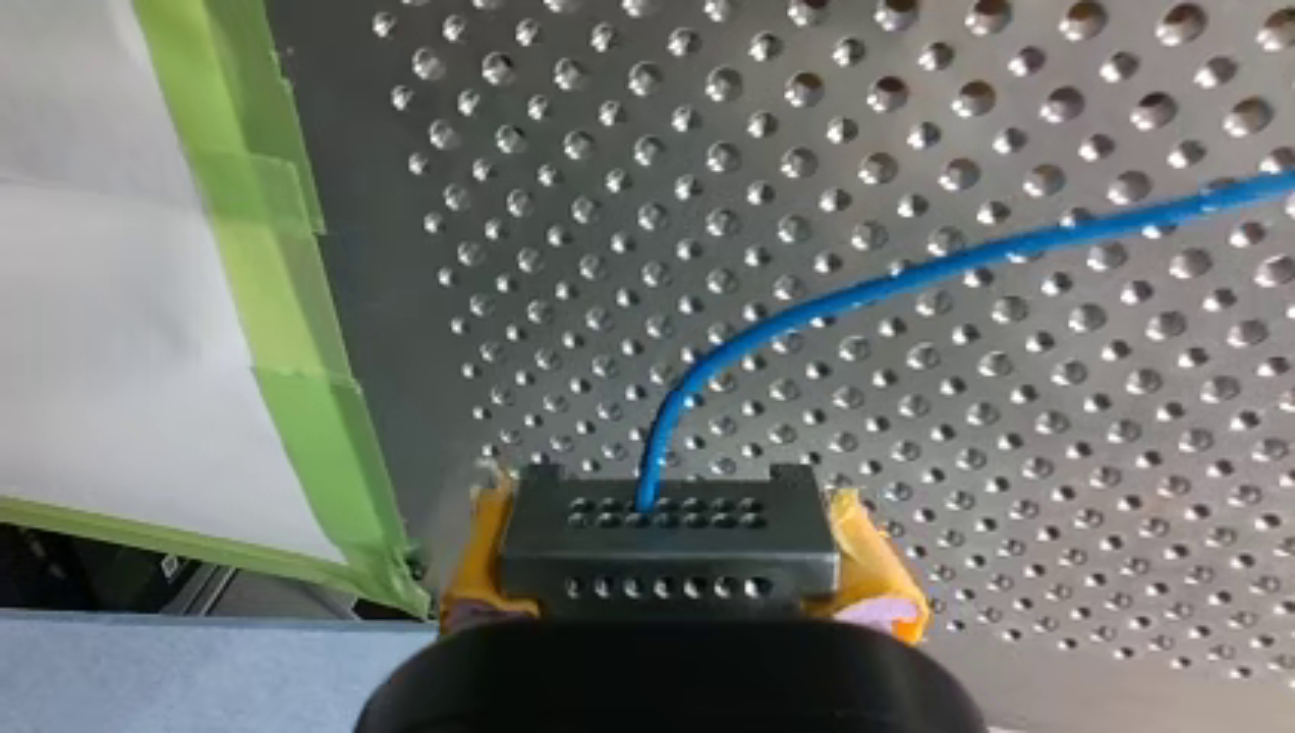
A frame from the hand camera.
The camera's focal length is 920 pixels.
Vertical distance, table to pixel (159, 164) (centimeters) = 0.0
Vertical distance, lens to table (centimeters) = 22.4
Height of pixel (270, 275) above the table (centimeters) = 0.0
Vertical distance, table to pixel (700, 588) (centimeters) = 15.8
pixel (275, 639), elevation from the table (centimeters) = 2.3
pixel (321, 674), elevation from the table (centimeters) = 2.4
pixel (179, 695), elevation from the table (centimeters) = 4.5
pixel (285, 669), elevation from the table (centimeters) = 2.8
